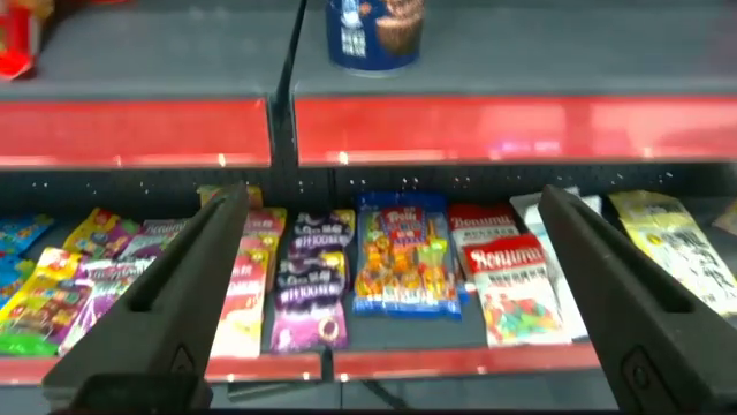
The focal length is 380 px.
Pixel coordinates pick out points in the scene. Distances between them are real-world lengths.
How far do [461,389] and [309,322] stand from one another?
20.07 inches

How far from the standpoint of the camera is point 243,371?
0.537m

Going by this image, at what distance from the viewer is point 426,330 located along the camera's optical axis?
0.552 metres

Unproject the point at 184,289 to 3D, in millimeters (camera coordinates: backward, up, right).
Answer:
(-86, -17, -41)

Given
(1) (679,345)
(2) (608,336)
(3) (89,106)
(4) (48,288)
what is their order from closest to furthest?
(1) (679,345) < (2) (608,336) < (3) (89,106) < (4) (48,288)

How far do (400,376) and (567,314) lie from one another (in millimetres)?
268

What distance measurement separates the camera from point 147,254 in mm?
634

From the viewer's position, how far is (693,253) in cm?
62.3

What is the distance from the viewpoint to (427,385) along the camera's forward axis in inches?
34.64

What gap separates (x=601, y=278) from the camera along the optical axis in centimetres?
9.4

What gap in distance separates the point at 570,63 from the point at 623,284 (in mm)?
223

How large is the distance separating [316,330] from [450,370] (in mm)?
204

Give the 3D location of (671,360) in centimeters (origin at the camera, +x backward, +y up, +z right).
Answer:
(-7.1, -2.7, 5.8)

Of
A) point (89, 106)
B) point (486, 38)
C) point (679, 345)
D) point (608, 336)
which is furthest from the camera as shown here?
point (486, 38)

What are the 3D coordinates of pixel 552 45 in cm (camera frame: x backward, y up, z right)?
(-27.6, 12.5, 13.8)

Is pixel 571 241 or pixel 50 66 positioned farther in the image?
pixel 50 66

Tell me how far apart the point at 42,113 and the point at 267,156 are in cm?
14.2

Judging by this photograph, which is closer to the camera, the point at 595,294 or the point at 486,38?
the point at 595,294

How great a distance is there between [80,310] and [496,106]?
2.191 ft

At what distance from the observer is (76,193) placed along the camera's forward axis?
690mm

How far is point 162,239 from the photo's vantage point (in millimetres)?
665

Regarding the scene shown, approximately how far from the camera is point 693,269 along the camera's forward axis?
605 mm

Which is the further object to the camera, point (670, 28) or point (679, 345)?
point (670, 28)
